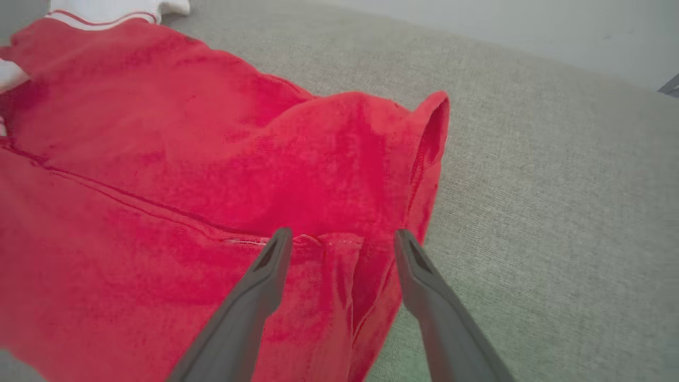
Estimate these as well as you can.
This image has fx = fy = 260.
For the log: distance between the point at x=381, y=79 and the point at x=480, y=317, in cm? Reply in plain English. Around 16.8 centimeters, point to point.
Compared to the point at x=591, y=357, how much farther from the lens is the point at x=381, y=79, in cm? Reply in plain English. Roughly 8.3 centimeters.
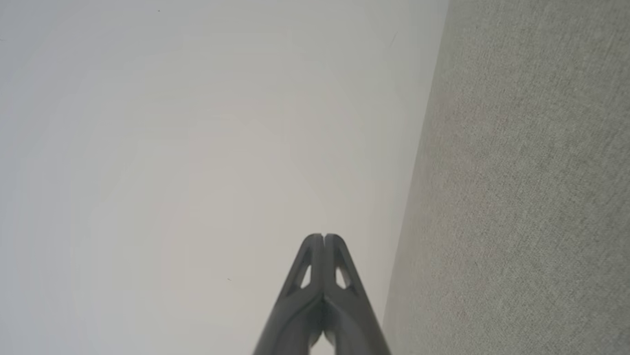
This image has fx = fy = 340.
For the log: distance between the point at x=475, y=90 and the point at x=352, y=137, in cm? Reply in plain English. Around 28.2 centimeters, point to point.
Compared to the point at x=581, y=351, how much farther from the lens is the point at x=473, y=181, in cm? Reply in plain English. Roughly 10.6 centimeters.
